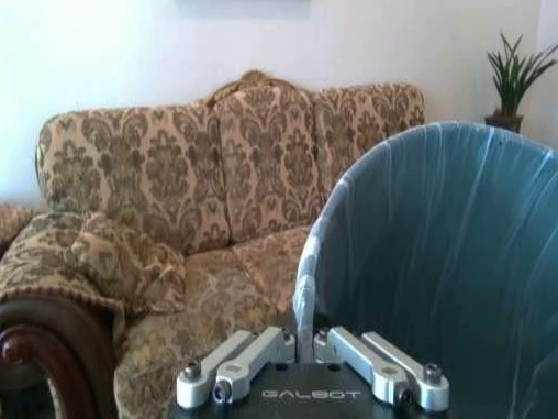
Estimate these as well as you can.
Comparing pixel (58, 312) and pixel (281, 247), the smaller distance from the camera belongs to pixel (58, 312).
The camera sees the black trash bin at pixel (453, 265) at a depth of 28cm.
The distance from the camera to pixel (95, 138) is 149cm.
